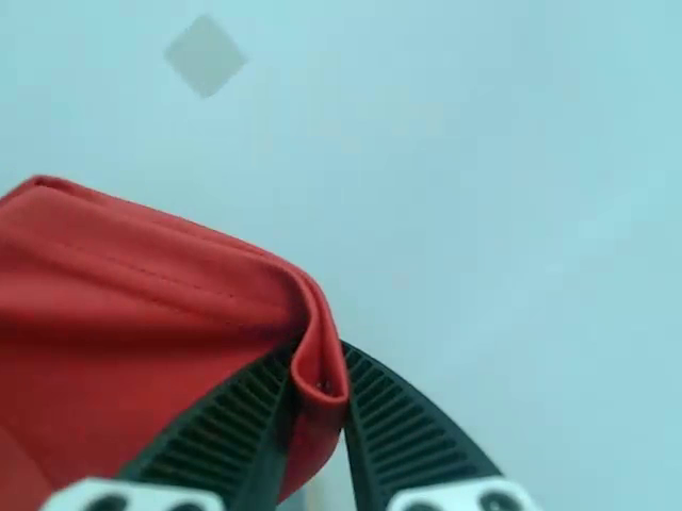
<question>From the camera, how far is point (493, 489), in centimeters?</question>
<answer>The camera is 7.1 cm from point (493, 489).</answer>
